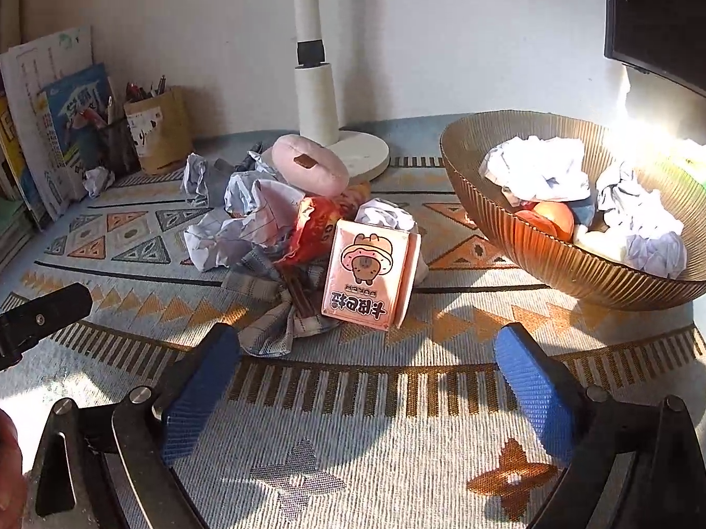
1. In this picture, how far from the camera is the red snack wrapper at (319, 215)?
19 centimetres
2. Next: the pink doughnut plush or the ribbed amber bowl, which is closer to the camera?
the ribbed amber bowl
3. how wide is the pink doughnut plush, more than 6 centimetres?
nope
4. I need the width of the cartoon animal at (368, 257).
3 centimetres
